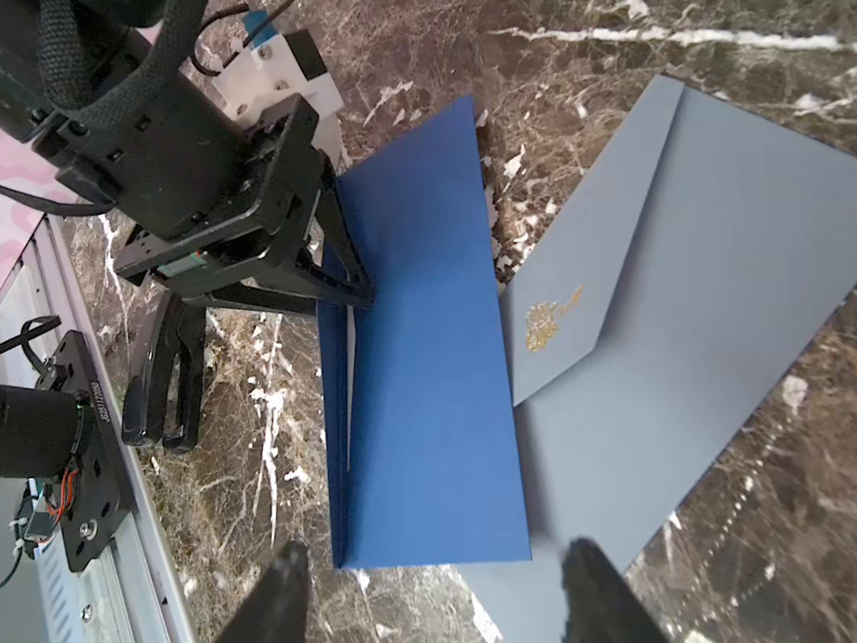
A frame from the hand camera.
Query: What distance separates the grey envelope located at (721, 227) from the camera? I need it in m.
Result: 0.210 m.
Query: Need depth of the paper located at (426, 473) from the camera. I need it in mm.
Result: 248 mm.
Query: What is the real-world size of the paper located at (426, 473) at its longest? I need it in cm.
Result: 21.9 cm.
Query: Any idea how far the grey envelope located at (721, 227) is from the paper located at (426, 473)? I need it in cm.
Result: 16.4 cm.
